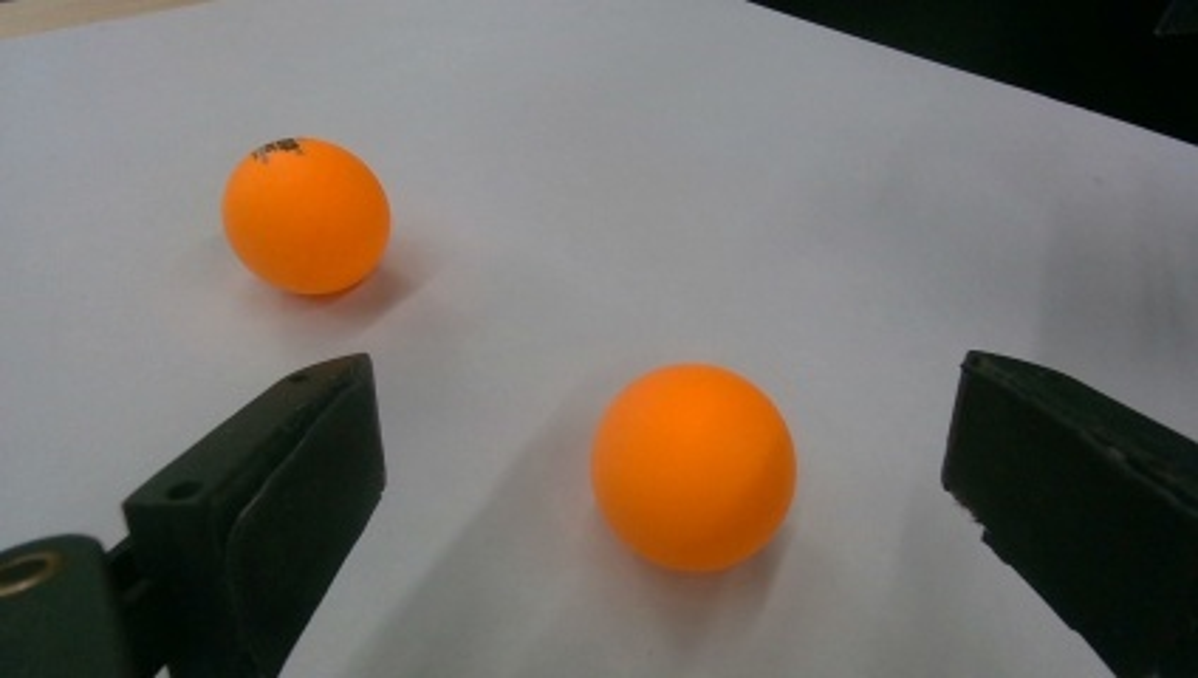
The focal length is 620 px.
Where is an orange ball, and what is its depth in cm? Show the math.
Pixel: (693, 459)
Opposite edges: (693, 365), (693, 572)
Size in pixels = 572 - 365 = 207 px
Real size ≈ 3.8 cm
Depth = focal length · real size / size in pixels = 620 · 3.8 / 207 = 11.4 cm
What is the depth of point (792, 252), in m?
0.212
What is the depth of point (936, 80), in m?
0.338
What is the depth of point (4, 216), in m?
0.177
